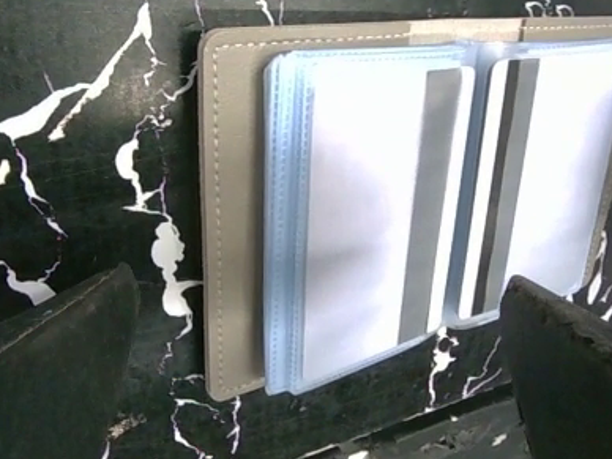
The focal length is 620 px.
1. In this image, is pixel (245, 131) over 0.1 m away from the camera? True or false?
true
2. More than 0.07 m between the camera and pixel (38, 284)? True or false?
true
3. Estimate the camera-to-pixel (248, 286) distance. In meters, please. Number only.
0.165
